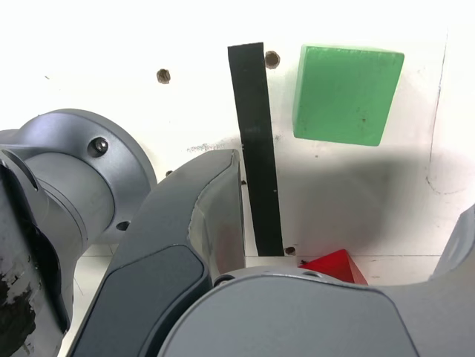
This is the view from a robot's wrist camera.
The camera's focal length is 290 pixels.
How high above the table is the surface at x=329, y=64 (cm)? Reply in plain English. The surface at x=329, y=64 is 4.0 cm above the table.
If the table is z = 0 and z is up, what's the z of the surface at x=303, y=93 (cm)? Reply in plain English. The surface at x=303, y=93 is 4.0 cm above the table.
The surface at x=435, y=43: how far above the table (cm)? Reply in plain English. The surface at x=435, y=43 is 0.0 cm above the table.
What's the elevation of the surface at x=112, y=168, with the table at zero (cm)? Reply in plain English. Relative to the table, the height of the surface at x=112, y=168 is 1.8 cm.
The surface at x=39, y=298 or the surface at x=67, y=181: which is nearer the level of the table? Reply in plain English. Of the surface at x=39, y=298 and the surface at x=67, y=181, the surface at x=67, y=181 is lower.
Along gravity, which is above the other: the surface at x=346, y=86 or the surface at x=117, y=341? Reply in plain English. Of the surface at x=346, y=86 and the surface at x=117, y=341, the surface at x=117, y=341 is higher.
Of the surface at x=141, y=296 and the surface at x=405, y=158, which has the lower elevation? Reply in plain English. The one that's lower is the surface at x=405, y=158.
